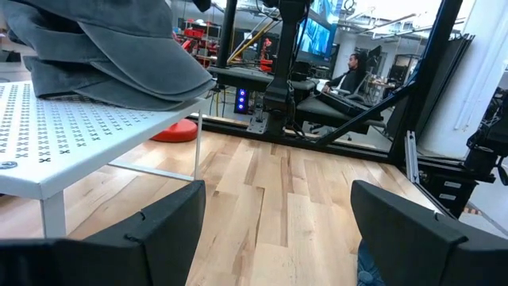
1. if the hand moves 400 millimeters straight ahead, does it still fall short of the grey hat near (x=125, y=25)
No.
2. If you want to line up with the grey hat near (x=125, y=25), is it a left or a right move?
Left.
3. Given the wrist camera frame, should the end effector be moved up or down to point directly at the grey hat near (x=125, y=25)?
Up.
